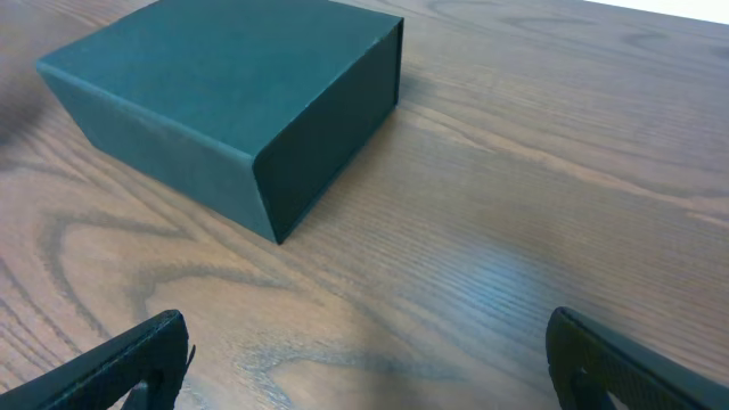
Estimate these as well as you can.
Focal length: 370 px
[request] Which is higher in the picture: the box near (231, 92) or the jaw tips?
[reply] The box near (231, 92)
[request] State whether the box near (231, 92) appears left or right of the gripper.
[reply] Left
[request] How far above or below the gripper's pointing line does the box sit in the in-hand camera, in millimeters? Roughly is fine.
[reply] Up: 39 mm
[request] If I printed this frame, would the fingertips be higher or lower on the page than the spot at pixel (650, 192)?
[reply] Lower
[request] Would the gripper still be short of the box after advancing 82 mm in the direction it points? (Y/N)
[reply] Y
